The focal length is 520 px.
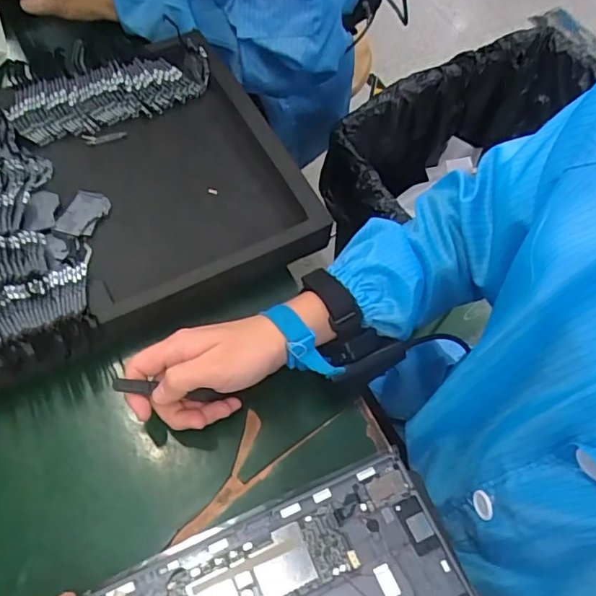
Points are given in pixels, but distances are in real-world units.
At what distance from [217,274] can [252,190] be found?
0.113 metres

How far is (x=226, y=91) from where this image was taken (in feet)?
1.854

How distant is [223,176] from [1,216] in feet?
0.680

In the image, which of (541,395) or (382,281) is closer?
(541,395)

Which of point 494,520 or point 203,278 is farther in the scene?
point 203,278

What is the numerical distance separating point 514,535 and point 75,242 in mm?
418

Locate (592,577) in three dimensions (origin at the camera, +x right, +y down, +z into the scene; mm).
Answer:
(152, 145, 272)

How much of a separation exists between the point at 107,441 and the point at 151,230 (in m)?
0.193

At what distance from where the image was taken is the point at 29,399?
16.40 inches

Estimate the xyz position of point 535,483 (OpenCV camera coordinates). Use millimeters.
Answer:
(138, 109, 308)

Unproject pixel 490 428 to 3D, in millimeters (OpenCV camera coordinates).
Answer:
(132, 91, 366)

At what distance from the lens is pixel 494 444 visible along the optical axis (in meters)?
0.355

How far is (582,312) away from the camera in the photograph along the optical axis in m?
0.291

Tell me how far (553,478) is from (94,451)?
0.323 meters

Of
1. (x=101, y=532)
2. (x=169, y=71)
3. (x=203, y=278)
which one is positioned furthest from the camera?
(x=169, y=71)

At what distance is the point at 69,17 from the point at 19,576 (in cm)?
57.9

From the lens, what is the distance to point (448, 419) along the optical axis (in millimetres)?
403

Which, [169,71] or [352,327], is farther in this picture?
[169,71]

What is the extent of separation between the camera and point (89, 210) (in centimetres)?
48.8

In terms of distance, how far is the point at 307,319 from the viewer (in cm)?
41.8

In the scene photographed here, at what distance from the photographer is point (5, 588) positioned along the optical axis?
1.151 feet

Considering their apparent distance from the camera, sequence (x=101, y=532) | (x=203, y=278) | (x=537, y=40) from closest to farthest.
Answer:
1. (x=101, y=532)
2. (x=203, y=278)
3. (x=537, y=40)

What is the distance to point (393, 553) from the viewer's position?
0.364 metres
